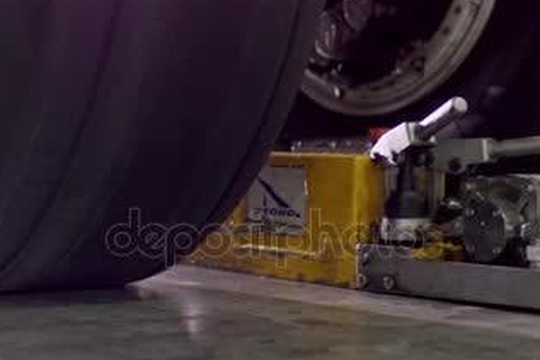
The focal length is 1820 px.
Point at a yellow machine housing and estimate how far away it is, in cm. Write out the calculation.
Location: (302, 220)
Edges: (191, 263), (384, 183)
Apparent size = sqrt((384 - 191)**2 + (263 - 183)**2) = 209 px
Actual size ~ 24.8 cm
Depth = focal length * actual size / apparent size = 1820 * 24.8 / 209 = 216.0 cm
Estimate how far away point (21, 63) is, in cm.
172.8
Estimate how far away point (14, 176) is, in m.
1.752
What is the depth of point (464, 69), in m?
2.230
